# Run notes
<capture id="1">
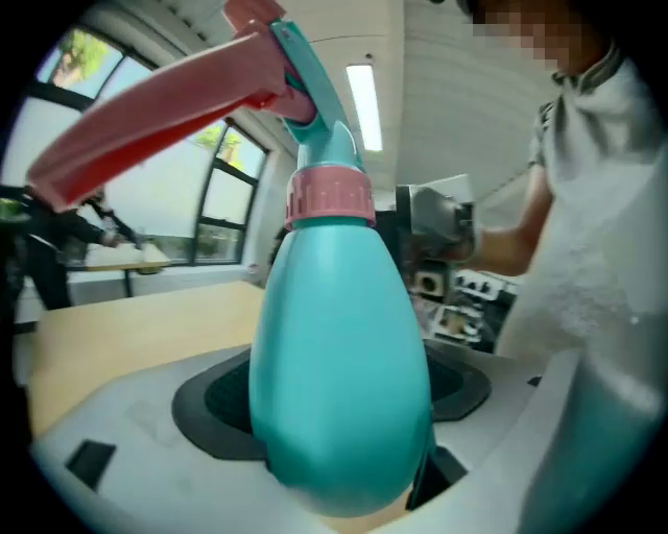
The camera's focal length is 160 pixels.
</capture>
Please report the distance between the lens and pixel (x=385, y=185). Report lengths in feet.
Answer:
10 ft
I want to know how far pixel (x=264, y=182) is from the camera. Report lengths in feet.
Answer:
8 ft
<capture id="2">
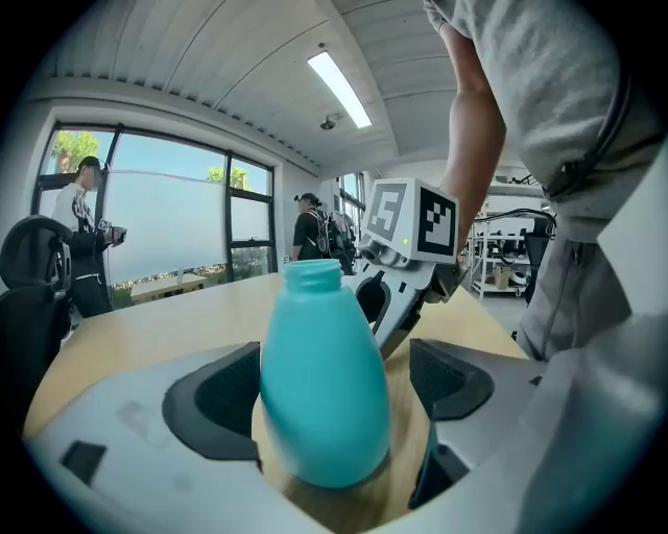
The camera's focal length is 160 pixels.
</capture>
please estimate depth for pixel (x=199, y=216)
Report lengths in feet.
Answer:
6 ft
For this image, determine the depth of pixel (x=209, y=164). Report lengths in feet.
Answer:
6 ft
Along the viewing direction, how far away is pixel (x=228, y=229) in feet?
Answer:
7 ft
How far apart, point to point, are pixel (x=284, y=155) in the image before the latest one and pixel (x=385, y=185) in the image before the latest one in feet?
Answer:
7 ft
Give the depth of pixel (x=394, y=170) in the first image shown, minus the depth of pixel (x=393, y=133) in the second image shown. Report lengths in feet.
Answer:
2 ft
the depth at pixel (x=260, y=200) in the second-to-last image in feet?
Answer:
8 ft
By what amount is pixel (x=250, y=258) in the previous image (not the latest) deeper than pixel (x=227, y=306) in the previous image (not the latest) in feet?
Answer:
7 ft
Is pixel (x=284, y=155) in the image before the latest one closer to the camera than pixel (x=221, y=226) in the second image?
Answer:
no
